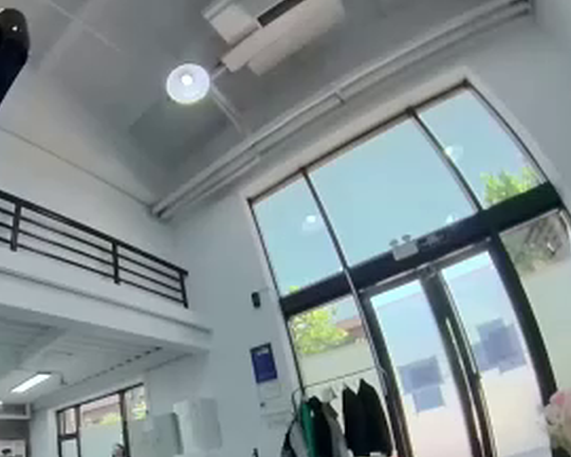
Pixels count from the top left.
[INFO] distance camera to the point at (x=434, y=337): 348 cm
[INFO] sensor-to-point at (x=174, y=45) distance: 433 cm
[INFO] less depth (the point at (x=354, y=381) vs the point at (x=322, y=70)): the point at (x=354, y=381)
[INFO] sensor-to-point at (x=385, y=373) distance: 339 cm
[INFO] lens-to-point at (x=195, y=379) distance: 387 cm
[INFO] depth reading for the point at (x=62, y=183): 362 cm
